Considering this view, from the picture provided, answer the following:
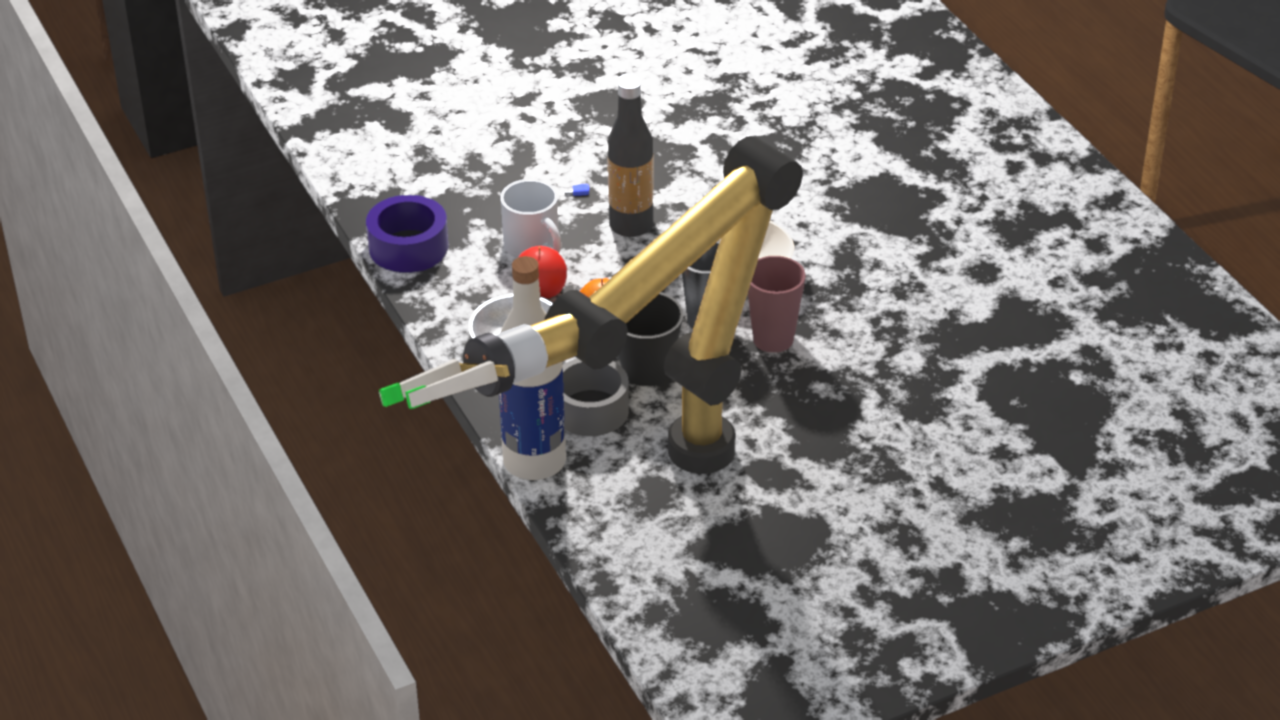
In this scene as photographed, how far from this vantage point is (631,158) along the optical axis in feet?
10.787

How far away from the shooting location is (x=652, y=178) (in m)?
3.336

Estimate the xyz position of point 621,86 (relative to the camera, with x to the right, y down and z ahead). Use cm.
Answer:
(-2.4, -34.9, 323.6)

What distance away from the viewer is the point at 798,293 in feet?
10.291

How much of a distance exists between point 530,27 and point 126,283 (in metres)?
0.941

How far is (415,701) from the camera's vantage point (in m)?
2.348

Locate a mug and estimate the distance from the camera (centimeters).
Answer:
(530,216), 329.2 centimeters

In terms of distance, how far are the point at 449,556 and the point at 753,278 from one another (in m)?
0.833

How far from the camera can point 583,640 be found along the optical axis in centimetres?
364.3

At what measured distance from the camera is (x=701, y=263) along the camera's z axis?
321.6 centimetres

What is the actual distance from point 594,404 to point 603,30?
34.35 inches

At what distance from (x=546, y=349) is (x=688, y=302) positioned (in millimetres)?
557

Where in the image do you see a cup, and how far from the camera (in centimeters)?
(651, 340), 308.4 centimeters

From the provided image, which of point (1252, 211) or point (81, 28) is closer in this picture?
point (1252, 211)

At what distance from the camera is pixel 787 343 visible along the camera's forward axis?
10.475 ft

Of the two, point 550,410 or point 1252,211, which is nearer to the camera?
point 550,410

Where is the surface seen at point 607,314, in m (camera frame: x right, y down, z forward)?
(-0.035, -0.049, 2.706)

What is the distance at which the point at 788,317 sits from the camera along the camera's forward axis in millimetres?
3156

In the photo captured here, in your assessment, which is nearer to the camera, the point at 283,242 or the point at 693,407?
the point at 693,407
